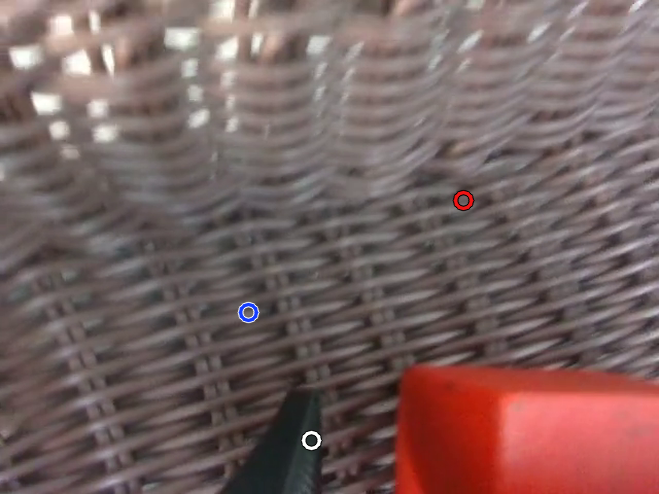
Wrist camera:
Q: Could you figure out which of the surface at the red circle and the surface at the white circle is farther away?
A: surface at the red circle
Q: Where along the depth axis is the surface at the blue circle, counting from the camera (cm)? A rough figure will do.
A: 14
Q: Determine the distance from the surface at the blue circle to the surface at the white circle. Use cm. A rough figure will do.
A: 4
